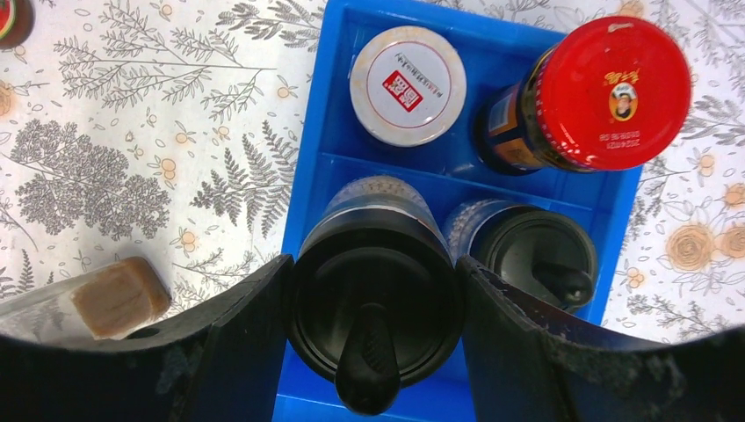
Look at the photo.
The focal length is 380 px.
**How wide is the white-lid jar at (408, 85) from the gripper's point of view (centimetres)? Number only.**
5.9

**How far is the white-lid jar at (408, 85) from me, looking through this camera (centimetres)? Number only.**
19.7

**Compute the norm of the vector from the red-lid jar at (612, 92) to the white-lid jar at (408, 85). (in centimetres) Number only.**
9.3

